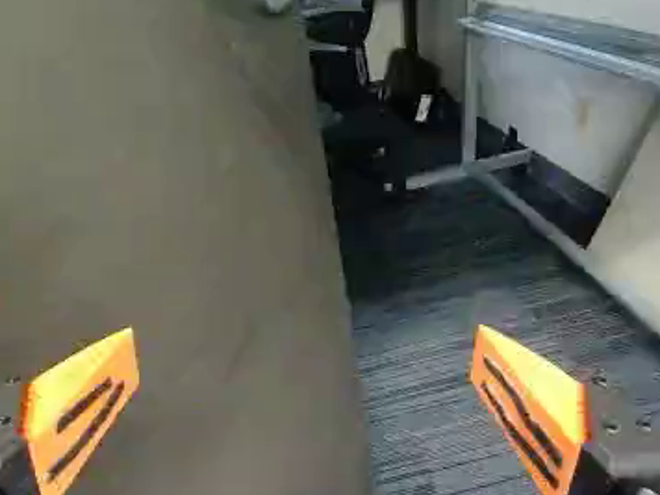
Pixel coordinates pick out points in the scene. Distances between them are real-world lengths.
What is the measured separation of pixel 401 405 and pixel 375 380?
9.6cm

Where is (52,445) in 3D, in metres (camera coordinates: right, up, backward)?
(-0.081, -0.058, -0.123)

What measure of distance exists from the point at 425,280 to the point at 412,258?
12.4cm

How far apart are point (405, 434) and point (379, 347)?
0.269 metres

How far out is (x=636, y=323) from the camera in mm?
1228

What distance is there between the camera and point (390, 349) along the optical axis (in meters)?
1.271

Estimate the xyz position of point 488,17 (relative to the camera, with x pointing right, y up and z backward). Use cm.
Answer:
(50.7, 74.3, -145.1)

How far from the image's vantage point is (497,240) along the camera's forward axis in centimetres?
159.2

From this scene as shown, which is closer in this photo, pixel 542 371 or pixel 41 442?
pixel 41 442

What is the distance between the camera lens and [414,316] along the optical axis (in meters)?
1.361

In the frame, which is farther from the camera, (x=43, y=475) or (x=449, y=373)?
(x=449, y=373)

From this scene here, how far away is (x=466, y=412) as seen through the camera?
1.092 m

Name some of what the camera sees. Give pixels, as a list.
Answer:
- door (2, 164)

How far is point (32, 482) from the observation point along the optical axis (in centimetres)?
11.4

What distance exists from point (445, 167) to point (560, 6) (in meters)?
0.798

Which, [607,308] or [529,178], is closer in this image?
[607,308]

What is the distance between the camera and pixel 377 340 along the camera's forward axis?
4.279 feet

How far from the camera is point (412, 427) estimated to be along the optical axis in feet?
3.534
